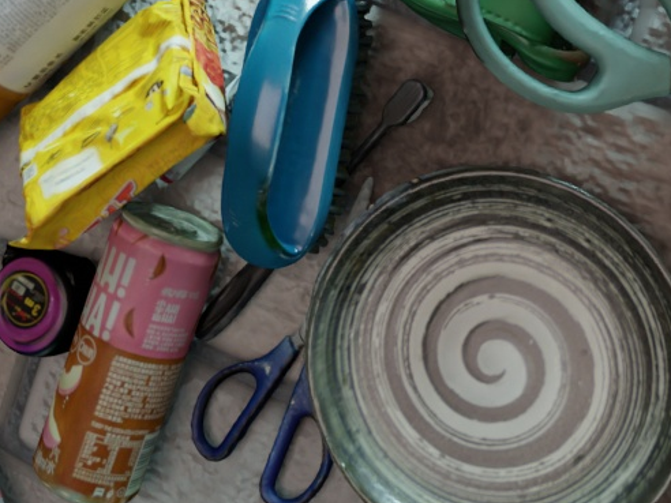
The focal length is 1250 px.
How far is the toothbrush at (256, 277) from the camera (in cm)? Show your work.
Edges: (424, 84), (195, 336)
Actual size across the view ≈ 17.0 cm
Size in pixels = √((424 - 195)² + (336 - 84)²) = 341 px
Depth = focal length · actual size / size in pixels = 1250 · 17.0 / 341 = 62.3 cm
